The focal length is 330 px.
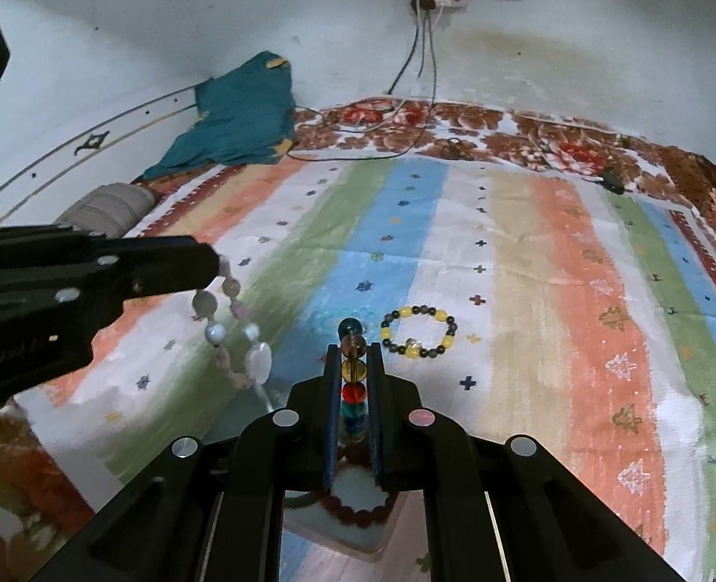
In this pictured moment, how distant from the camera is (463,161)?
72.2 centimetres

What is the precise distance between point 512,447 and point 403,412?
0.102 feet

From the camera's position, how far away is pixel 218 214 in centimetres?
60.6

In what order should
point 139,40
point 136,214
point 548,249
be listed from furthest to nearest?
point 139,40
point 136,214
point 548,249

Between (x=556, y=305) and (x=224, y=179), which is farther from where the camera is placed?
(x=224, y=179)

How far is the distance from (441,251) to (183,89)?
1.220 m

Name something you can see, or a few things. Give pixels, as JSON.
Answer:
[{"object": "dark red bead bracelet", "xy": [358, 517]}, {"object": "multicoloured bead bracelet", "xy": [353, 375]}]

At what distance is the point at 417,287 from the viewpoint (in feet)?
1.324

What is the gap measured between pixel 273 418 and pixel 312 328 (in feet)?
0.961

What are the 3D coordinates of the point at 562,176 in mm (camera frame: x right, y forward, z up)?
(492, 635, 269)

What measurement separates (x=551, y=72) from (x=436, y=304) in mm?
902

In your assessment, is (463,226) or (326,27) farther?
(326,27)

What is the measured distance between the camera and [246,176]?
753 mm

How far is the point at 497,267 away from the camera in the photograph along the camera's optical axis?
0.414 meters

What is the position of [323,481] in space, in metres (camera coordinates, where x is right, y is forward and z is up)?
(-0.008, 0.068, -0.045)

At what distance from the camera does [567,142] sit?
27.93 inches

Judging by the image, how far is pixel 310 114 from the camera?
100.1 cm

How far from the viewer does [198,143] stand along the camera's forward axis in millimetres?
830
